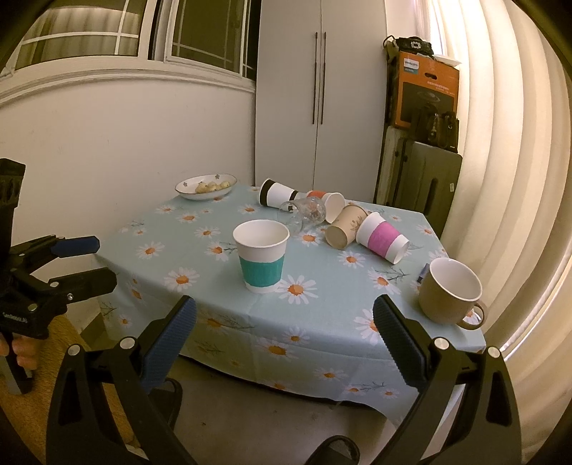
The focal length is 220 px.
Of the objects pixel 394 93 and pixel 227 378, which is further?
pixel 394 93

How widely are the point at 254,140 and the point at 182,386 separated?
1.805 meters

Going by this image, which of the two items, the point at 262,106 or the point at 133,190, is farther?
the point at 262,106

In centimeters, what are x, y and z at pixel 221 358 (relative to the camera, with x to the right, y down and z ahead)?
(-12.3, 23.7, 37.5)

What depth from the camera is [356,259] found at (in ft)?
1.298

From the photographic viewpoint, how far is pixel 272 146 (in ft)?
5.483

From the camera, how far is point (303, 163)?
1675mm

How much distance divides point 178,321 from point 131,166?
871 millimetres

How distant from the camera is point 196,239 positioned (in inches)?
17.37

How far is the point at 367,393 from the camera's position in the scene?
0.308m

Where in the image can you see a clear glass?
(303, 213)

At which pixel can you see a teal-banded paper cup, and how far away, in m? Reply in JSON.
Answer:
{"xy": [261, 261], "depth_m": 0.280}

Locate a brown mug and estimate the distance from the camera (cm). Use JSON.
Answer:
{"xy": [450, 294], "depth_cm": 21.4}

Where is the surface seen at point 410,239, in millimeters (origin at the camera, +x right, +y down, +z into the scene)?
(306, 4, 463)

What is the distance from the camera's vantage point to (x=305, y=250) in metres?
0.422

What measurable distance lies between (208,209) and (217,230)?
0.440ft

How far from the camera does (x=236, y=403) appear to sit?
18.88 inches

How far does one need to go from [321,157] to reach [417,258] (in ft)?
4.543

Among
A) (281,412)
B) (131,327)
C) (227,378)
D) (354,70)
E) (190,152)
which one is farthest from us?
(354,70)

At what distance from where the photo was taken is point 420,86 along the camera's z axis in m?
0.900
